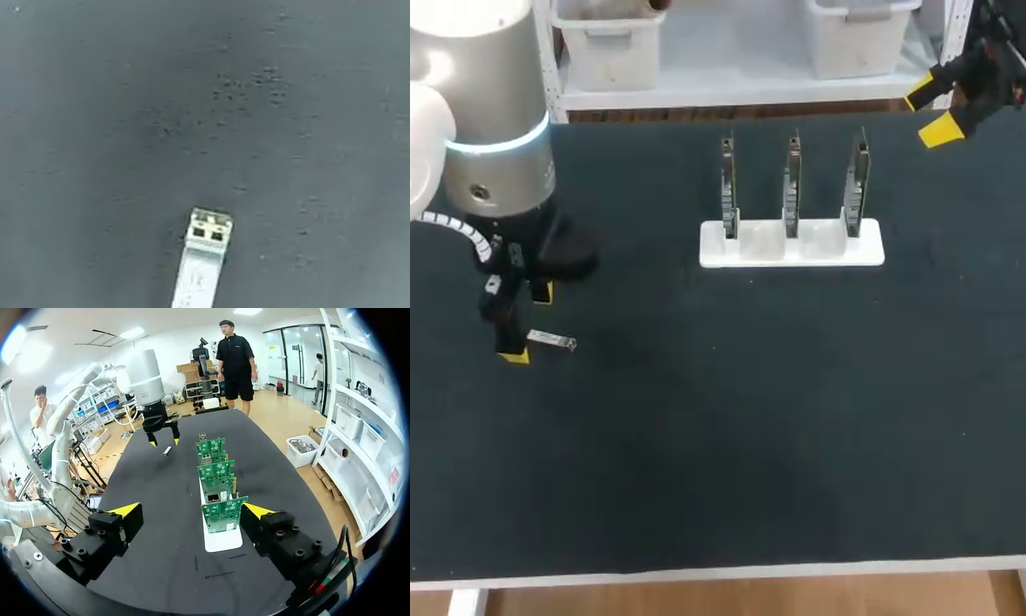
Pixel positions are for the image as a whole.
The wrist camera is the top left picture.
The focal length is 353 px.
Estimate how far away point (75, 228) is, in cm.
11.9
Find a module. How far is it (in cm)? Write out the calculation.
Position in the image: (195, 288)
Opposite edges: (176, 281), (216, 290)
Apparent size = sqrt((216 - 176)**2 + (290 - 281)**2) = 41 px
True size ~ 1.4 cm
Distance = focal length * true size / apparent size = 353 * 1.4 / 41 = 12.1 cm
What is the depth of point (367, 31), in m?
0.12
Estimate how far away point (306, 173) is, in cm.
11.9
